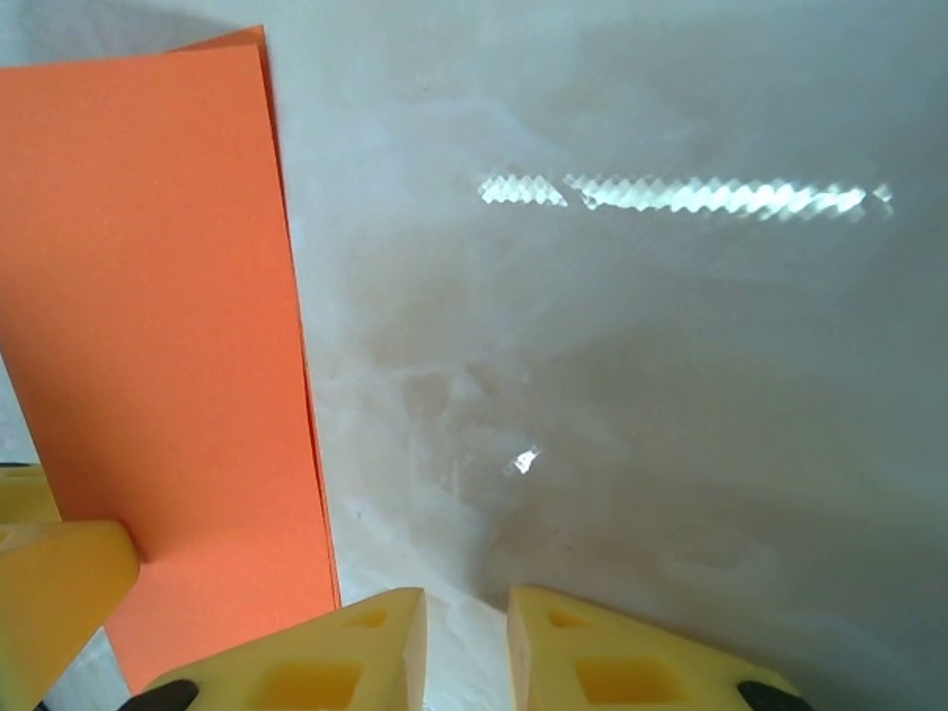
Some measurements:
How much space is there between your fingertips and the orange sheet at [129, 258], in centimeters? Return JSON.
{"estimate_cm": 8}

